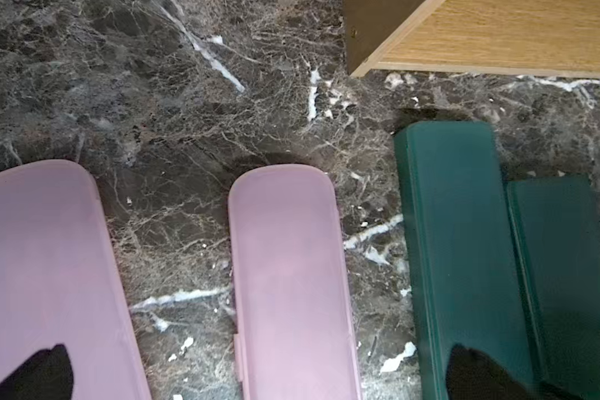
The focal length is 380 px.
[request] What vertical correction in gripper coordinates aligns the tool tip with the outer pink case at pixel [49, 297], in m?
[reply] down: 0.08
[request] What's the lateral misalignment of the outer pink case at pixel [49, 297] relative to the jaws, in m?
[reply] left: 0.12
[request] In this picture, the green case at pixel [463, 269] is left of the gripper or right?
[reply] right
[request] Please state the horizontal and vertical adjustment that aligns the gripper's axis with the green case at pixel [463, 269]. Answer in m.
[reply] right: 0.13; down: 0.09
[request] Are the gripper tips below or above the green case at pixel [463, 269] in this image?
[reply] below
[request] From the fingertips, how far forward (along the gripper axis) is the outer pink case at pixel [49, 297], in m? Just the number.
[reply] 0.09
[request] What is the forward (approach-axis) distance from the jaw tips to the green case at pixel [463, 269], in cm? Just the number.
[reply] 13
